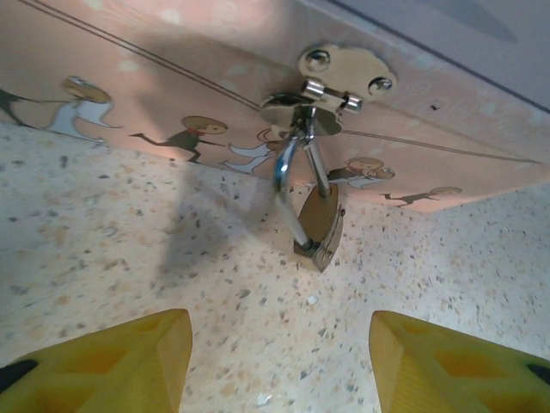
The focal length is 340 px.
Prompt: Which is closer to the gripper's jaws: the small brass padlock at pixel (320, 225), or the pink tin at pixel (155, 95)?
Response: the small brass padlock

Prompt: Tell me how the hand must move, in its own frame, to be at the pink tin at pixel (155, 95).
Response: left by 1.3 inches, up by 2.3 inches and forward by 0.8 inches

